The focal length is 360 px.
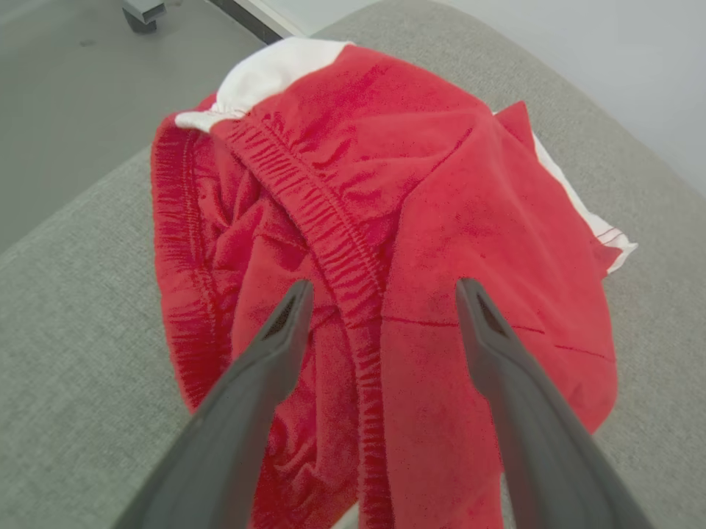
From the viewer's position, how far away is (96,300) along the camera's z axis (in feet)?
0.477

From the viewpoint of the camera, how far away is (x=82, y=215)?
6.49 inches

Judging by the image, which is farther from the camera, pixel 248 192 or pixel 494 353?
pixel 248 192

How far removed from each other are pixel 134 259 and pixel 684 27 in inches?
17.50

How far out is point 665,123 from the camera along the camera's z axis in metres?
0.326

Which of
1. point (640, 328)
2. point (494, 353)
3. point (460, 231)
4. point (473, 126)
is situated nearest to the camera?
point (494, 353)

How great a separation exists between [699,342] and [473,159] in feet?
0.613

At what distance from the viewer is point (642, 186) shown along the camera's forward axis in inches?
9.34

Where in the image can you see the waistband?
[343, 249]

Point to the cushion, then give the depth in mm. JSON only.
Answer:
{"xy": [681, 331], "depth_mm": 184}

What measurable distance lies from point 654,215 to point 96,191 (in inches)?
12.99

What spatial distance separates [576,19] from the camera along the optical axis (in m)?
0.321

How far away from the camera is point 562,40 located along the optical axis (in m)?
0.339

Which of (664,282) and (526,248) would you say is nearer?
(526,248)

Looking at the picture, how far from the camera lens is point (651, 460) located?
0.149 m

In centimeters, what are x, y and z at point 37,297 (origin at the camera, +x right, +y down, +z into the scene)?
(-12.5, 1.3, 14.5)

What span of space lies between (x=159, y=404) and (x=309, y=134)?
117 mm

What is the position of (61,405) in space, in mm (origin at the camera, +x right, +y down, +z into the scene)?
(-106, 51, 130)

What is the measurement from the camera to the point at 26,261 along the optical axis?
0.505ft
